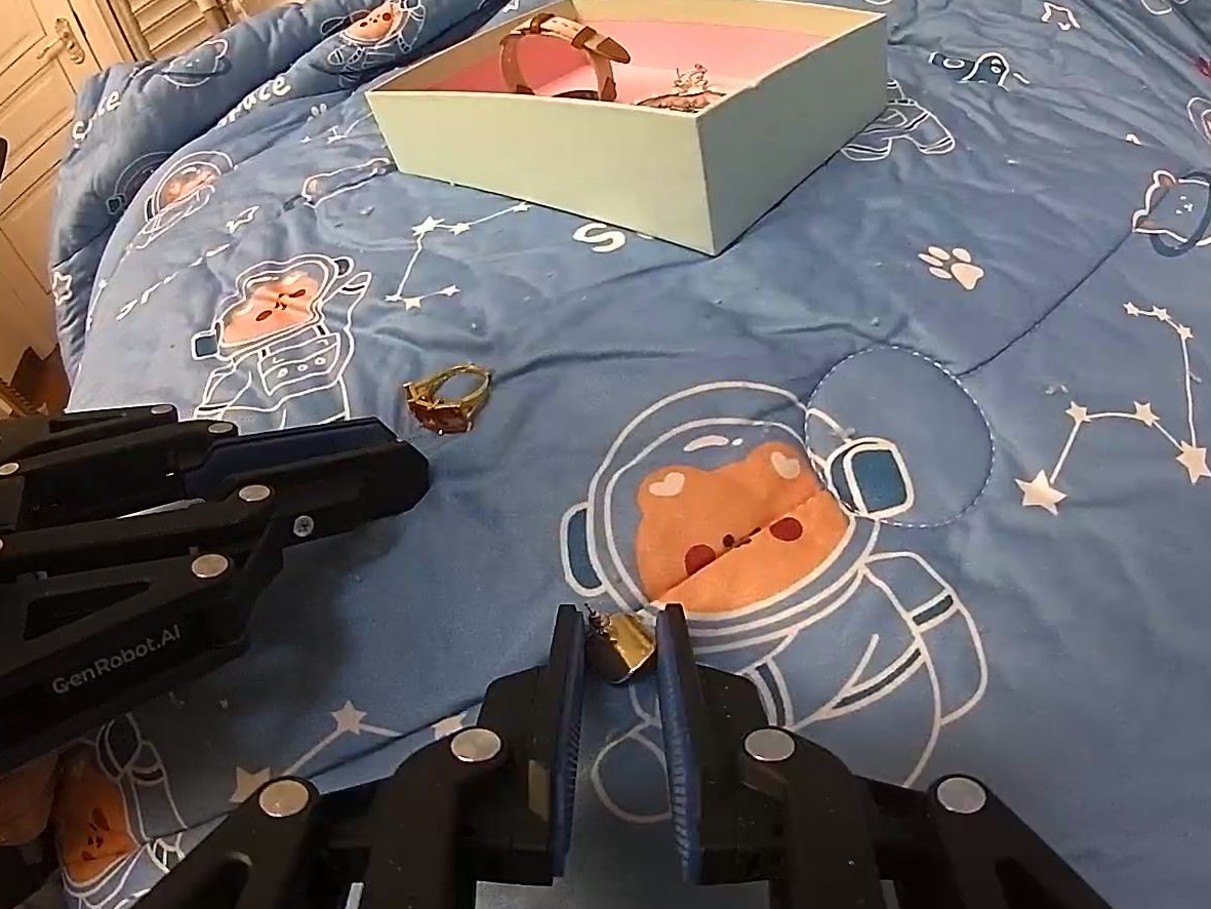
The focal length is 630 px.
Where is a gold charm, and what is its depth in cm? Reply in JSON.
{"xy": [443, 416], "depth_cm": 16.9}
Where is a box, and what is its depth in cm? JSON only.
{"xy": [797, 69], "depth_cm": 17.8}
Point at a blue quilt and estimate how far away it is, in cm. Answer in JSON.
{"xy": [1036, 452], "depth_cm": 13.2}
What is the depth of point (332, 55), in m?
0.375
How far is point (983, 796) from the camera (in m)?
0.062
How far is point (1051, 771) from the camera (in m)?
0.088
